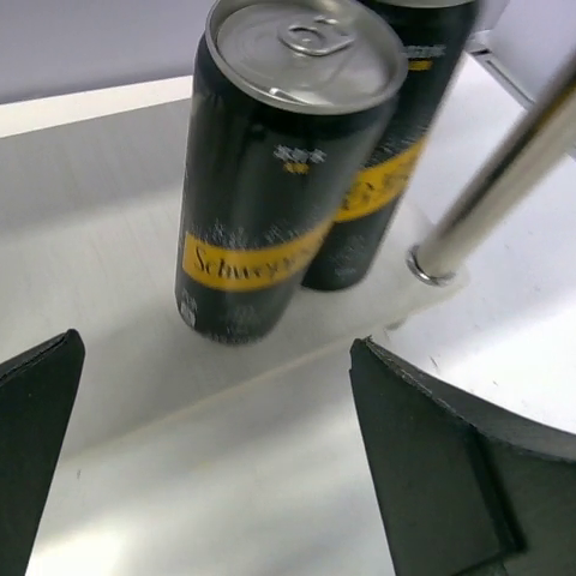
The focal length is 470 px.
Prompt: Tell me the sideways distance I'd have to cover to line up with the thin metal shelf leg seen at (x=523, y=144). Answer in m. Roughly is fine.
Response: right by 0.13 m

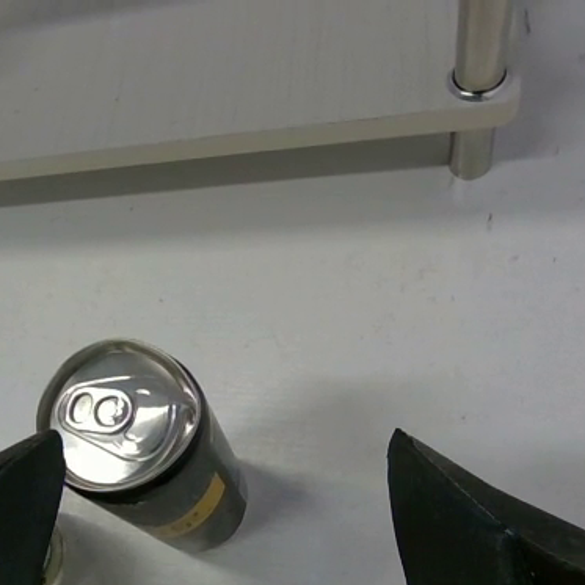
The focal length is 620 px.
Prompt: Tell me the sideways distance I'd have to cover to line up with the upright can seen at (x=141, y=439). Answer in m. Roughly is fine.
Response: left by 0.03 m

